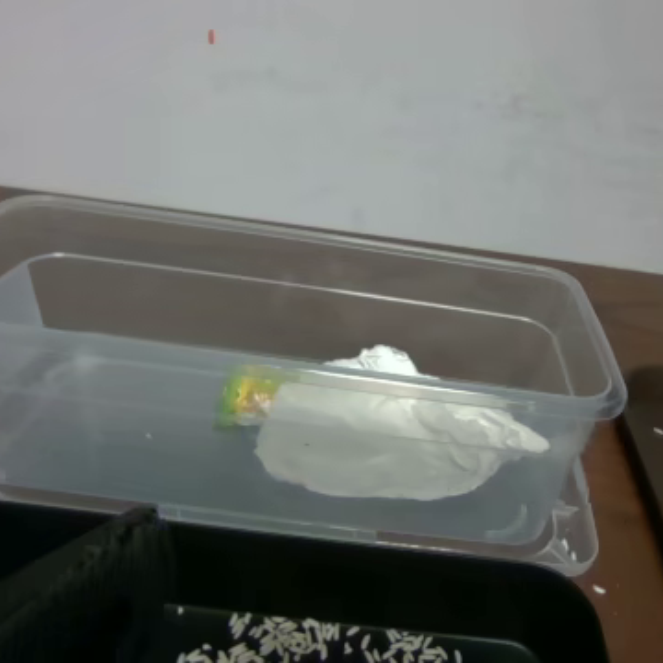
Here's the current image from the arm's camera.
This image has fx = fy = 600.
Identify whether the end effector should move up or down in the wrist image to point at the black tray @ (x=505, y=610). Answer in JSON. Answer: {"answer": "down"}
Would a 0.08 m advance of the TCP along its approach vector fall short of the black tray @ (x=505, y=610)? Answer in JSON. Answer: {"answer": true}
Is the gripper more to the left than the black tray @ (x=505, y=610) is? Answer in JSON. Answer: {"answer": true}
